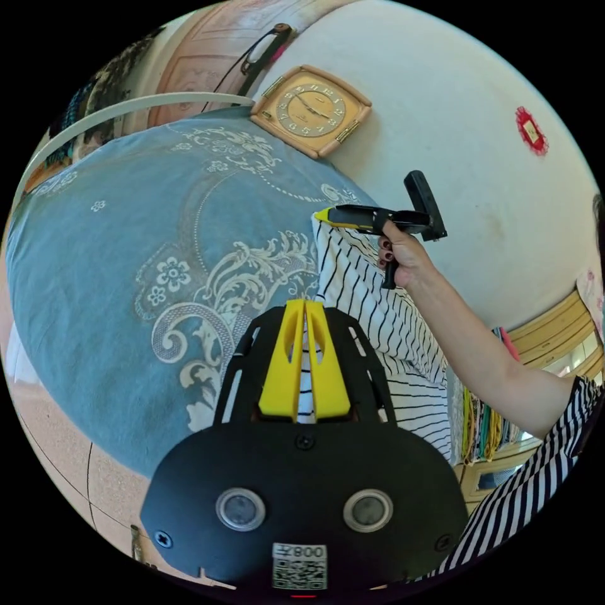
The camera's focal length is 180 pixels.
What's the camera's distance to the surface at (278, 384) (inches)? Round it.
Looks like 3 inches.
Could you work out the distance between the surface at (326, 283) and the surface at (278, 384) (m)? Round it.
Somewhere around 0.21 meters.
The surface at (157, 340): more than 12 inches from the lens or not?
no
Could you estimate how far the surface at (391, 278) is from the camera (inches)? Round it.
Its depth is about 11 inches.
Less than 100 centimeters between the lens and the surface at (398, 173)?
yes
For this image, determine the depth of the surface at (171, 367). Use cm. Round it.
The depth is 12 centimeters.
